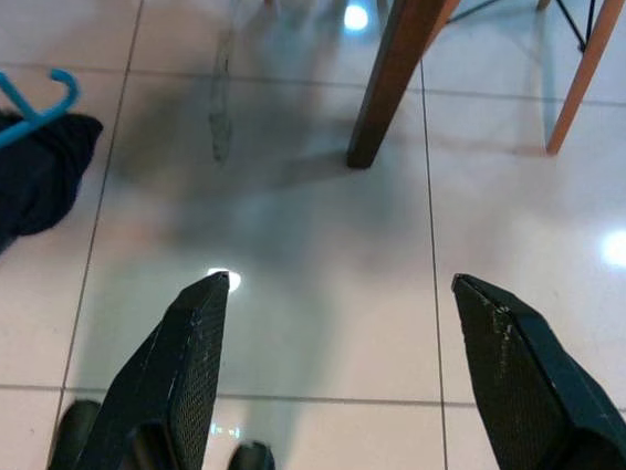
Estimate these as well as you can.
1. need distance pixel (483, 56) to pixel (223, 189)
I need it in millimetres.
613 millimetres
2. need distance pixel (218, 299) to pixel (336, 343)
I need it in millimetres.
658 millimetres
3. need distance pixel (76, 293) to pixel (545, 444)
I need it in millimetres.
777 millimetres
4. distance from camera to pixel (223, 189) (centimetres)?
82.9 centimetres
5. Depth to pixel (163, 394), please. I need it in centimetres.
7.1 centimetres
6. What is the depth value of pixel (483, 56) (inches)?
37.1 inches
